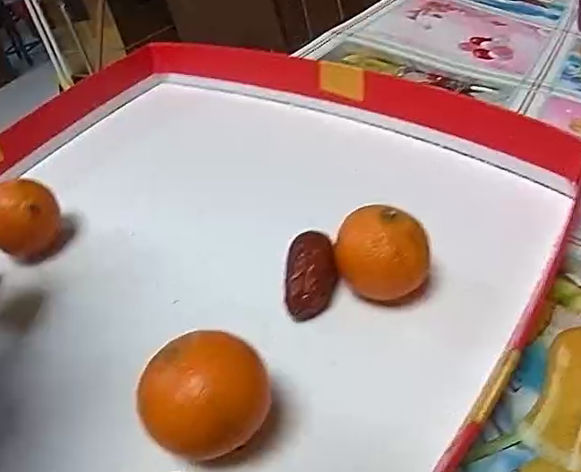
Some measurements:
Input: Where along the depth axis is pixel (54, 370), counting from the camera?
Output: Approximately 6.7 inches
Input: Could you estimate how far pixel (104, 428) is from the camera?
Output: Approximately 6.0 inches
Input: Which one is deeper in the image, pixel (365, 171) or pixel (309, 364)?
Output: Pixel (365, 171)
